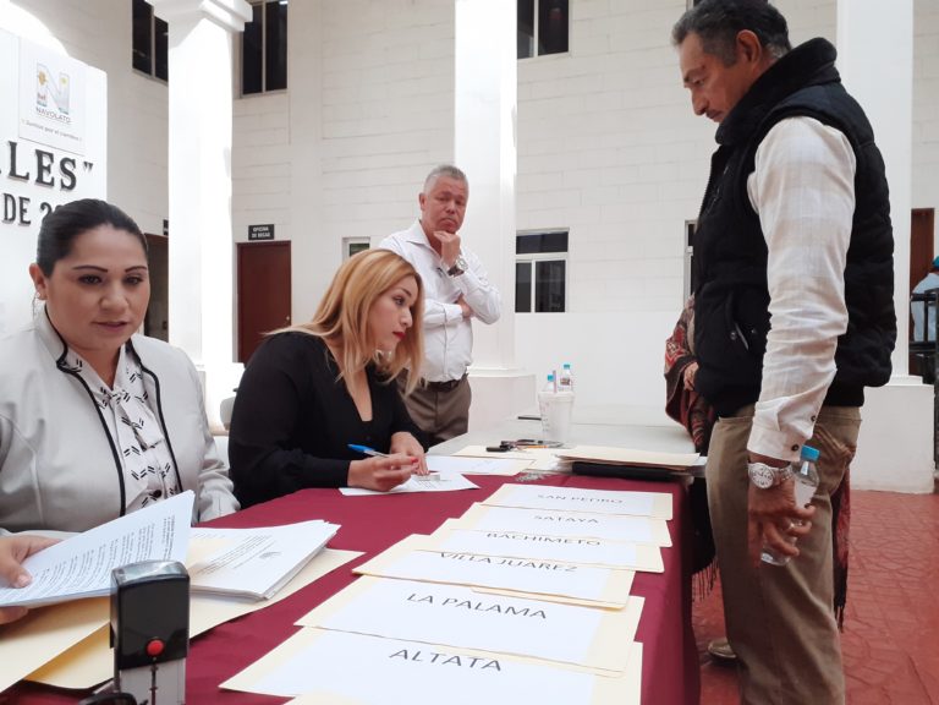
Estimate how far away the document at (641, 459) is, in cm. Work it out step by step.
Opposite edges: (559, 452), (705, 463)
True size ~ 35.0 cm
Size in the image = sqrt((705 - 559)**2 + (463 - 452)**2) = 146 px
Focal length ~ 730 px
Distance = focal length * true size / size in the image = 730 * 35.0 / 146 = 175.0 cm
